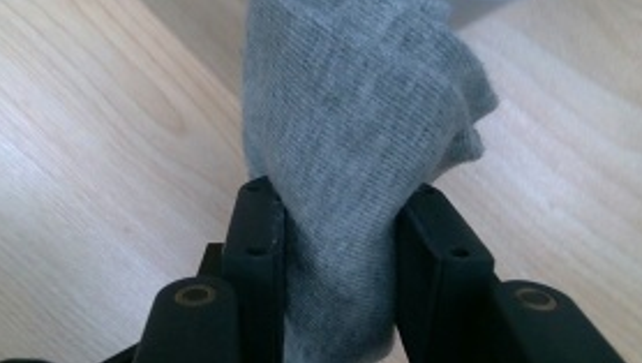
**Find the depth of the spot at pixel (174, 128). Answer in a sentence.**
From where the picture was taken, the spot at pixel (174, 128) is about 17.7 centimeters away.

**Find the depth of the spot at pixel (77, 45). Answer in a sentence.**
From where the picture was taken, the spot at pixel (77, 45) is about 17.1 centimeters away.

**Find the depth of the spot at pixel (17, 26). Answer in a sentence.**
From where the picture was taken, the spot at pixel (17, 26) is about 16.9 centimeters away.

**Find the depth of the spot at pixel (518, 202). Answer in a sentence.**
From where the picture was taken, the spot at pixel (518, 202) is about 19.5 centimeters away.

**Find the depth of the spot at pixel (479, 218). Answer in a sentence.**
From where the picture was taken, the spot at pixel (479, 218) is about 19.3 centimeters away.

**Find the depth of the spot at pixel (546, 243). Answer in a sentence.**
From where the picture was taken, the spot at pixel (546, 243) is about 19.7 centimeters away.

